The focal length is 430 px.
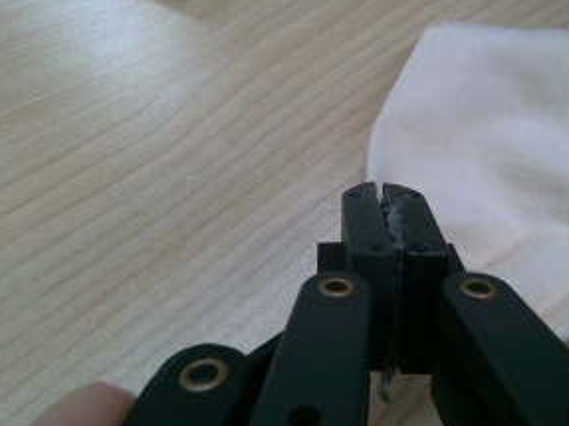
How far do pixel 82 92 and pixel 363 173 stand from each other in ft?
0.32

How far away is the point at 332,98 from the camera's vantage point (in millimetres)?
146

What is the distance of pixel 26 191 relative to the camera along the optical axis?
134 millimetres

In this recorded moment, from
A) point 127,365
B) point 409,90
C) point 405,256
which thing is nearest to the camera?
point 405,256

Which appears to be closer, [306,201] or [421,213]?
[421,213]

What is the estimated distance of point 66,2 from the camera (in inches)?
6.94

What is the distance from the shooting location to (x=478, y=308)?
6.2 cm

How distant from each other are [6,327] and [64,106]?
73mm

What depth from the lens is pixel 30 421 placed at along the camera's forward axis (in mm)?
103

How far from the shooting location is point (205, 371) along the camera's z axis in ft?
0.20

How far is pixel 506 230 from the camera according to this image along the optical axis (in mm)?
105

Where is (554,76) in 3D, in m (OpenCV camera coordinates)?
(0.087, -0.044, 0.128)

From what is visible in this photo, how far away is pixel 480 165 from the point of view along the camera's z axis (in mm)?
118

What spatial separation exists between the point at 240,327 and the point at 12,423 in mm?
53

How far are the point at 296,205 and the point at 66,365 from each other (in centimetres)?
7.0

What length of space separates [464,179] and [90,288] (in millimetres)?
105

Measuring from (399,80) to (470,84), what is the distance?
0.02m

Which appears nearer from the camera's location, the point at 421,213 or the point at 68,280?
the point at 421,213

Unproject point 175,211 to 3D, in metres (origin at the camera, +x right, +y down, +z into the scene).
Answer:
(-0.031, -0.001, 0.128)

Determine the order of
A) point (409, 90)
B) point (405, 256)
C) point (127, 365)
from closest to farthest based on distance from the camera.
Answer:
point (405, 256), point (127, 365), point (409, 90)

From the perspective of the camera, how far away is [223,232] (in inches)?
4.86

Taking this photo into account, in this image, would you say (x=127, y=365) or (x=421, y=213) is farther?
(x=127, y=365)

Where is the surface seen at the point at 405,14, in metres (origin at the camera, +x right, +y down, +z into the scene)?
(0.048, -0.079, 0.166)
